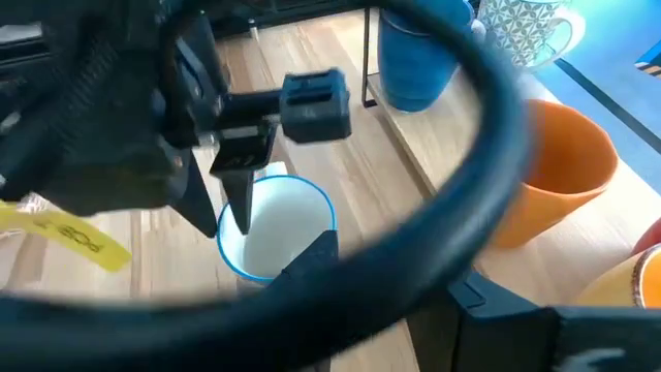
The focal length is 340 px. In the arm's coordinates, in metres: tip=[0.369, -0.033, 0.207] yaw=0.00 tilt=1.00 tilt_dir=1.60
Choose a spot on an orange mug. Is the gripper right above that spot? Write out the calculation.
Orange mug: pixel (574, 155)
Where the gripper would land: (358, 360)
Gap right in the picture ≈ 0.165 m
Gap up in the picture ≈ 0.118 m
Picture right, in the arm's axes = (cos(yaw), sin(yaw)) = (cos(0.00), sin(0.00)) = (1.000, 0.000)
Picture up, in the arm's axes = (-sin(yaw), cos(yaw)) = (0.000, 1.000)
Move = gap right * picture right + gap up * picture up = 0.165 * (1.000, 0.000) + 0.118 * (0.000, 1.000) = (0.165, 0.118) m
Goal = tip + move = (0.369, -0.033) + (0.165, 0.118) = (0.534, 0.085) m
Distance to move = sqrt(0.165^2 + 0.118^2) = 0.203 m
Lined up (within 0.02 m)? 0.203 >= 0.02, so no
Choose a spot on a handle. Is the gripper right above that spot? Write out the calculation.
Handle: pixel (565, 16)
Where the gripper would land: (358, 360)
Gap right in the picture ≈ 0.200 m
Gap up in the picture ≈ 0.264 m
Picture right, in the arm's axes = (cos(yaw), sin(yaw)) = (cos(0.00), sin(0.00)) = (1.000, 0.000)
Picture up, in the arm's axes = (-sin(yaw), cos(yaw)) = (0.000, 1.000)
Move = gap right * picture right + gap up * picture up = 0.200 * (1.000, 0.000) + 0.264 * (0.000, 1.000) = (0.200, 0.264) m
Goal = tip + move = (0.369, -0.033) + (0.200, 0.264) = (0.569, 0.231) m
Distance to move = sqrt(0.200^2 + 0.264^2) = 0.331 m
Lined up (within 0.02 m)? 0.331 >= 0.02, so no
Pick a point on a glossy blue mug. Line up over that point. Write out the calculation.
Glossy blue mug: pixel (416, 62)
Where the gripper would land: (358, 360)
Gap right in the picture ≈ 0.061 m
Gap up in the picture ≈ 0.230 m
Picture right, in the arm's axes = (cos(yaw), sin(yaw)) = (cos(0.00), sin(0.00)) = (1.000, 0.000)
Picture up, in the arm's axes = (-sin(yaw), cos(yaw)) = (0.000, 1.000)
Move = gap right * picture right + gap up * picture up = 0.061 * (1.000, 0.000) + 0.230 * (0.000, 1.000) = (0.061, 0.230) m
Goal = tip + move = (0.369, -0.033) + (0.061, 0.230) = (0.430, 0.197) m
Distance to move = sqrt(0.061^2 + 0.230^2) = 0.238 m
Lined up already (within 0.02 m)? 0.238 >= 0.02, so no
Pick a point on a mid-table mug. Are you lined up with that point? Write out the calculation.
Mid-table mug: pixel (522, 21)
Where the gripper would land: (358, 360)
Gap right in the picture ≈ 0.166 m
Gap up in the picture ≈ 0.271 m
Picture right, in the arm's axes = (cos(yaw), sin(yaw)) = (cos(0.00), sin(0.00)) = (1.000, 0.000)
Picture up, in the arm's axes = (-sin(yaw), cos(yaw)) = (0.000, 1.000)
Move = gap right * picture right + gap up * picture up = 0.166 * (1.000, 0.000) + 0.271 * (0.000, 1.000) = (0.166, 0.271) m
Goal = tip + move = (0.369, -0.033) + (0.166, 0.271) = (0.535, 0.238) m
Distance to move = sqrt(0.166^2 + 0.271^2) = 0.318 m
Lined up (within 0.02 m)? 0.318 >= 0.02, so no
